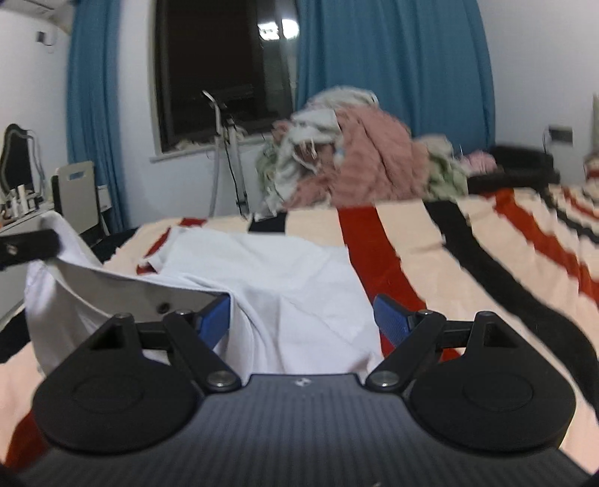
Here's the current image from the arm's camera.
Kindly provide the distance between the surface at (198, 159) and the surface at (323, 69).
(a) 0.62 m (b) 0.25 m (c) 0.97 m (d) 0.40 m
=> c
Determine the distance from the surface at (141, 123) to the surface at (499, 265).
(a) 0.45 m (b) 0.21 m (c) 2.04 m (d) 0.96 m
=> c
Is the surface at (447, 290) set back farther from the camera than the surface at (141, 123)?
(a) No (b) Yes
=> a
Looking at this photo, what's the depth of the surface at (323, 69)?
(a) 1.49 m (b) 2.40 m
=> a
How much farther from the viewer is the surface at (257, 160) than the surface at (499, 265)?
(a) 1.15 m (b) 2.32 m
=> a
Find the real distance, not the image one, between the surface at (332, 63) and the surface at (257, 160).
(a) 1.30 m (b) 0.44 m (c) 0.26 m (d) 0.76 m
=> d
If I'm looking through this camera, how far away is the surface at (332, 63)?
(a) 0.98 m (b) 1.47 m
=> b
